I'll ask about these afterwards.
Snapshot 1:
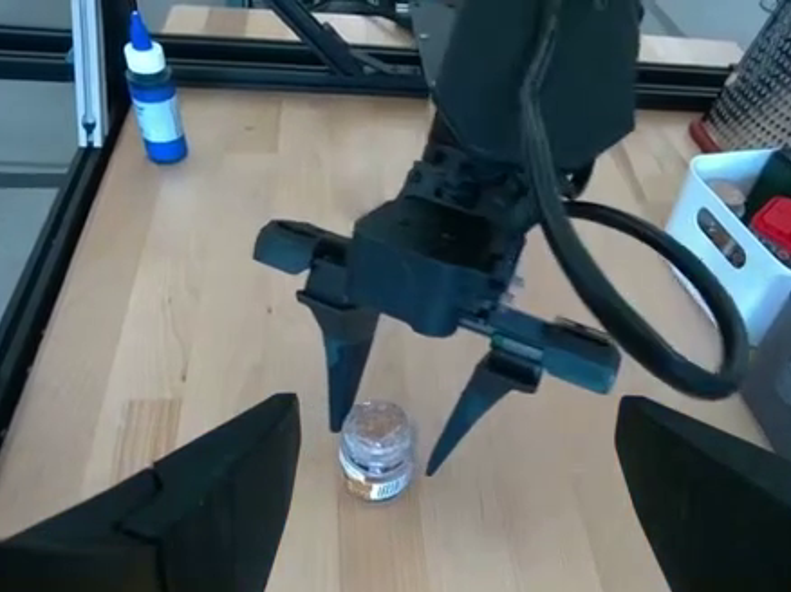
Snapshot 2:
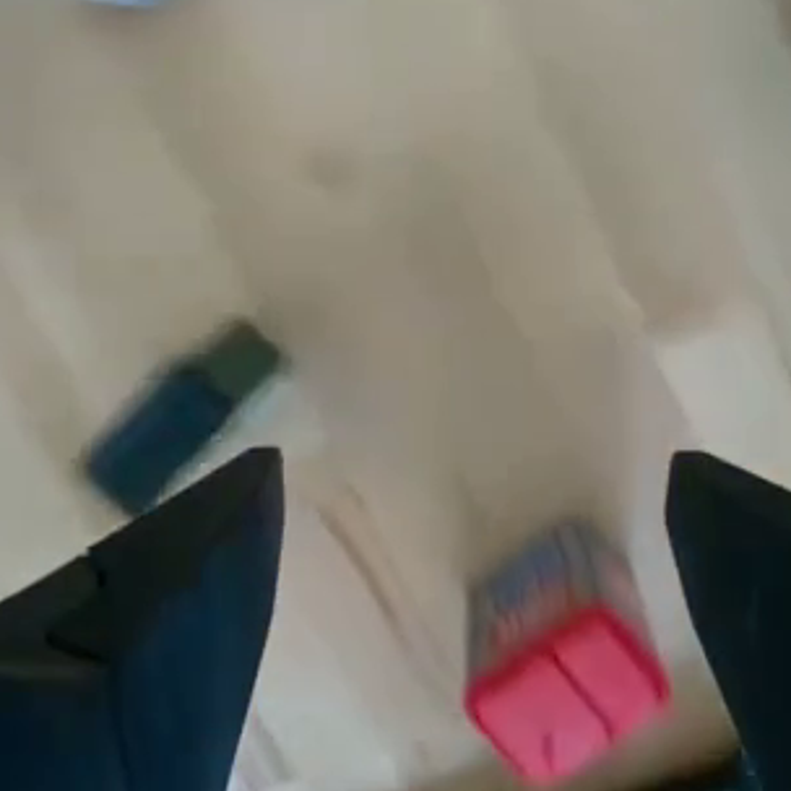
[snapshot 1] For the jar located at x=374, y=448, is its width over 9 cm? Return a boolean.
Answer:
False
